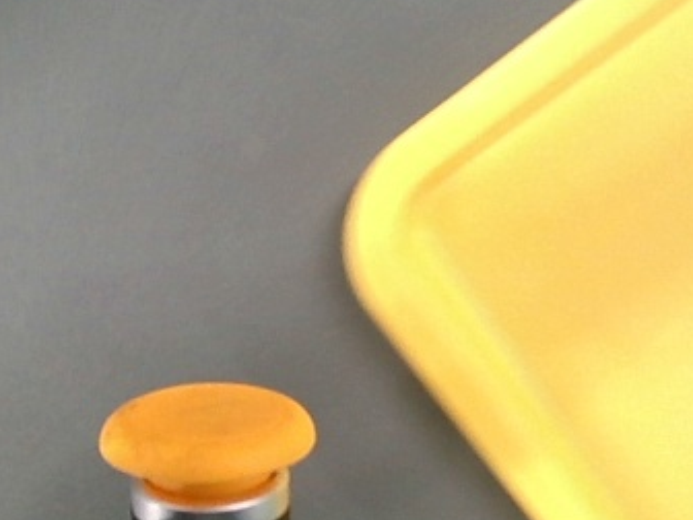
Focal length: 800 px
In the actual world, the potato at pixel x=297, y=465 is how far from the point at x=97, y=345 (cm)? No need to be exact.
no potato in view
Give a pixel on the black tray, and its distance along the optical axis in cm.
not in frame
Give the pixel coordinates of the orange-yellow-capped button.
x=203, y=432
Tell me the distance from the viewpoint to the point at x=124, y=75. In cm, please. No need to be exact.
25 centimeters
Estimate the distance between the camera and the yellow tray at pixel x=677, y=362. In cm, please. No need to be exact.
28 centimeters
